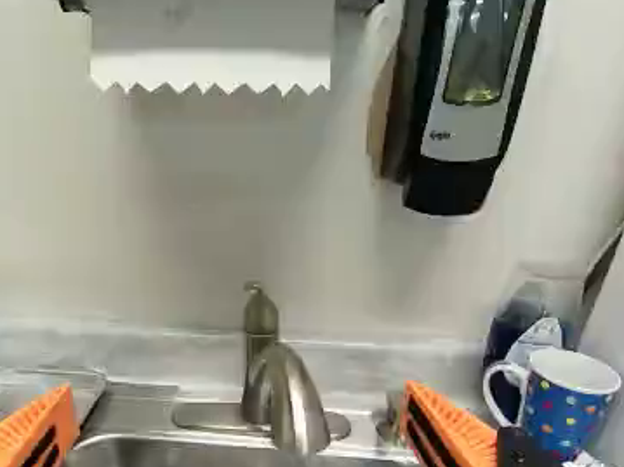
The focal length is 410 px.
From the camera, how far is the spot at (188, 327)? The spot at (188, 327) sits about 25.2 in away.
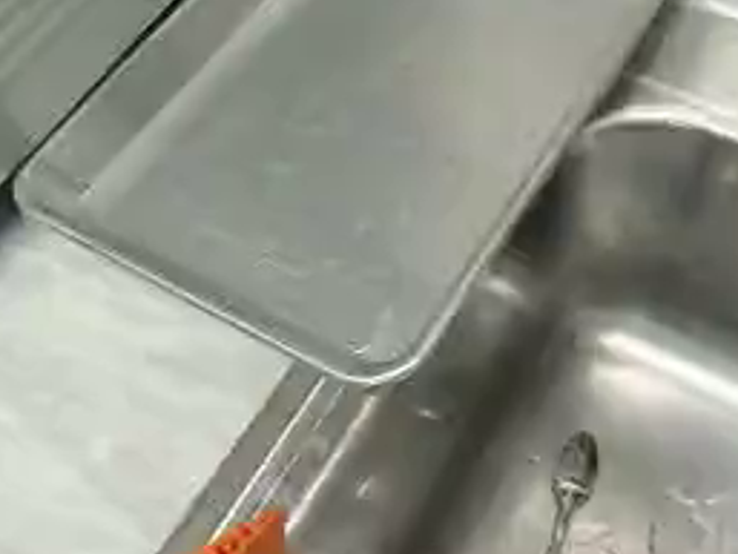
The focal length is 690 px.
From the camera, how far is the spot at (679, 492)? The spot at (679, 492) sits about 17.9 in away.
